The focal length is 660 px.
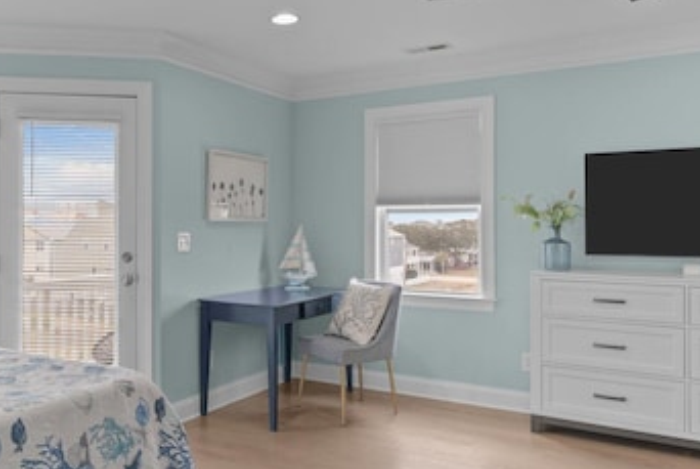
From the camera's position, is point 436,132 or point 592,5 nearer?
point 592,5

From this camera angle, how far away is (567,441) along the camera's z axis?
4.10 m

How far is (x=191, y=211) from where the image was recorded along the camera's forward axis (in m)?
4.16

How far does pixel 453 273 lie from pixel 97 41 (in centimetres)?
288

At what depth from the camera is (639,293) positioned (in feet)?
13.1

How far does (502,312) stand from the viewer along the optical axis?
468 centimetres

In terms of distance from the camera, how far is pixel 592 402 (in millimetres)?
4098

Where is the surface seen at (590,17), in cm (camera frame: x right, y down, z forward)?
(131, -122, 397)

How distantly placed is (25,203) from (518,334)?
129 inches

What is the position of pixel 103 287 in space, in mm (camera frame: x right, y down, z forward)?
(-1495, 325, 3796)

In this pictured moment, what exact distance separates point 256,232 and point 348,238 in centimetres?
73

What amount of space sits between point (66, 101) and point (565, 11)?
113 inches

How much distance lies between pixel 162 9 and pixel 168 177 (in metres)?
1.02

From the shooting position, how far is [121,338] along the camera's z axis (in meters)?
3.82

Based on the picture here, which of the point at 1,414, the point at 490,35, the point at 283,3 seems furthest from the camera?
the point at 490,35

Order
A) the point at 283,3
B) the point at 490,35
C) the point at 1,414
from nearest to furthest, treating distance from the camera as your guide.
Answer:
the point at 1,414 < the point at 283,3 < the point at 490,35

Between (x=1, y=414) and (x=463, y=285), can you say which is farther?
(x=463, y=285)

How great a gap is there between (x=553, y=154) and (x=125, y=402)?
3.43 m

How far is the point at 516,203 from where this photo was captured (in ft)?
15.3

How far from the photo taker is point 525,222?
4.62m

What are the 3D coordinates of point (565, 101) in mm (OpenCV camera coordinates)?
(1347, -855, 4530)

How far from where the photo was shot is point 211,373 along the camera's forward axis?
4.35 metres

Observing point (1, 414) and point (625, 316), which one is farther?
point (625, 316)
